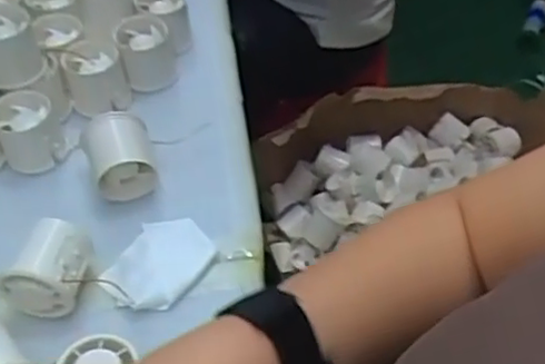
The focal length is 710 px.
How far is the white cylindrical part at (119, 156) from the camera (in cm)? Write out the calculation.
Opposite edges: (106, 112), (135, 199)
Real size ≈ 7.7 cm
Size in pixels = √((135 - 106)² + (199 - 112)²) = 92 px
Depth = focal length × real size / size in pixels = 710 × 7.7 / 92 = 59.4 cm
